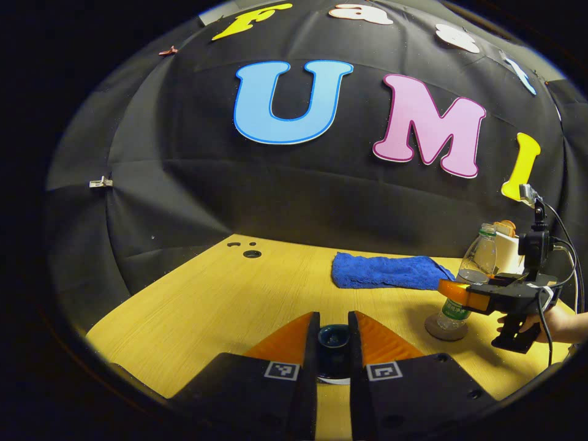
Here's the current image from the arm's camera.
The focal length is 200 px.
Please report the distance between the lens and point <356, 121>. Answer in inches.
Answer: Somewhere near 16.6in.
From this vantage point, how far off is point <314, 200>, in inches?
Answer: Its depth is about 21.5in.
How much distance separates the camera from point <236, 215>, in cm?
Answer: 63.2cm or so.
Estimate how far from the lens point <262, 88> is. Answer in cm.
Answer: Somewhere near 41.9cm.
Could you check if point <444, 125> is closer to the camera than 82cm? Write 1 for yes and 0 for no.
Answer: 1
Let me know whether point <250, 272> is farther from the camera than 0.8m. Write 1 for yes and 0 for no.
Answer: 0
